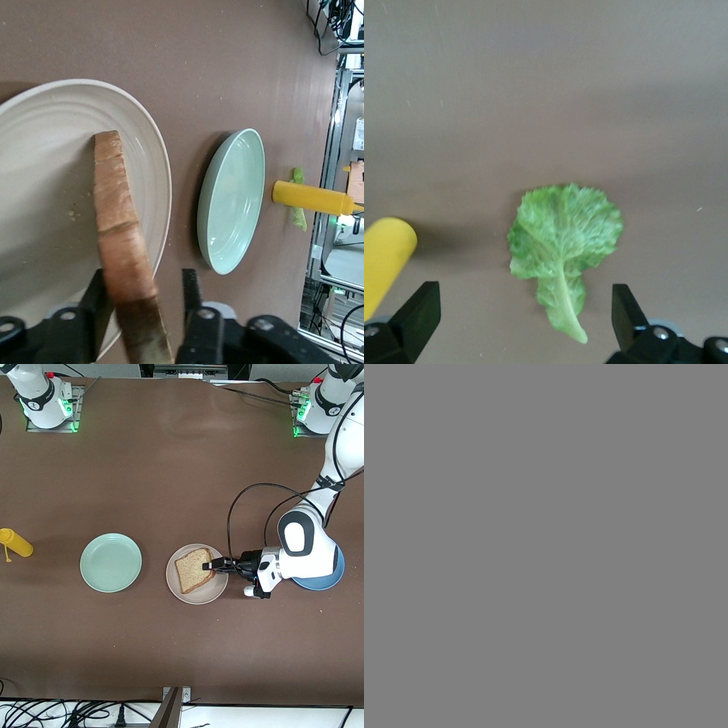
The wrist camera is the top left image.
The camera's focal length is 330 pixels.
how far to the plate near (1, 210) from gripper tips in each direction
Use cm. It's 8.2 cm left, 3.3 cm up and 2.3 cm forward.
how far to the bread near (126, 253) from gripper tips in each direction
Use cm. It's 0.8 cm left, 2.3 cm up and 1.3 cm back.
